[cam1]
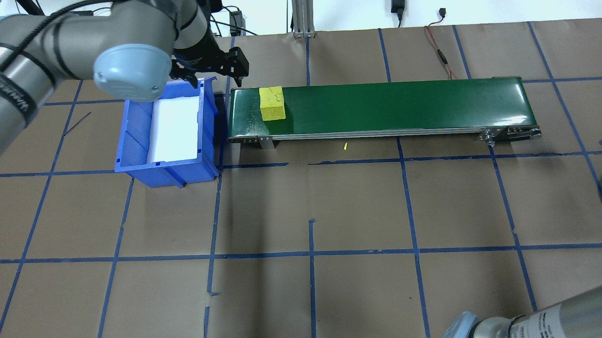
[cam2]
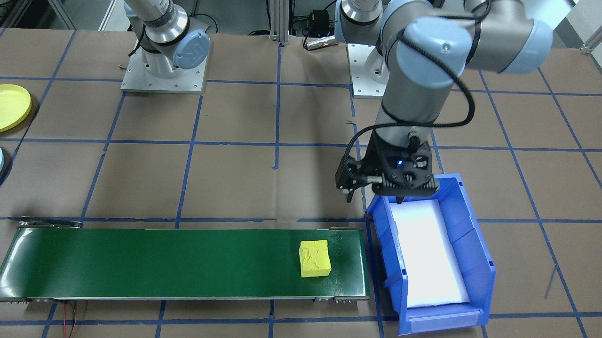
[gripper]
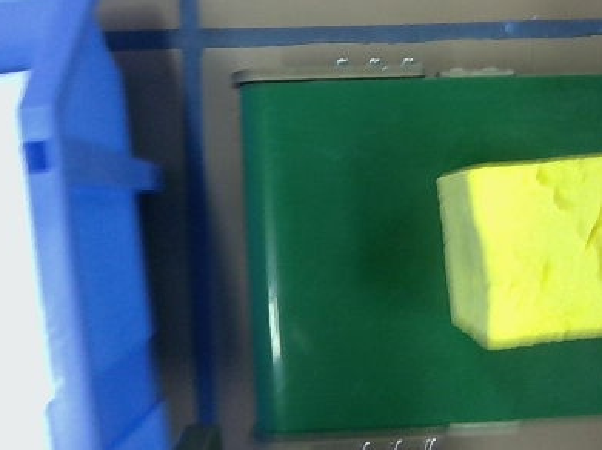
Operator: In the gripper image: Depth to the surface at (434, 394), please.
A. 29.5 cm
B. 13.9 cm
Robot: A.
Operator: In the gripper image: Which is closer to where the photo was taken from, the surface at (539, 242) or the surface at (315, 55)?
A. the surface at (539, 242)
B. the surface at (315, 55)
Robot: A.
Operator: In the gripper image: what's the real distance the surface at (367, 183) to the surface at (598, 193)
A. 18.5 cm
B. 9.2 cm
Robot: B.
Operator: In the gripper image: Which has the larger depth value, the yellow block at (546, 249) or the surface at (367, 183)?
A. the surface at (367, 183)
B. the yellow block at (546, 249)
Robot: A.
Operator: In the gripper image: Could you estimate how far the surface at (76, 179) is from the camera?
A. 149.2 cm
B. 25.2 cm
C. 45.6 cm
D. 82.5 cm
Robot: B.
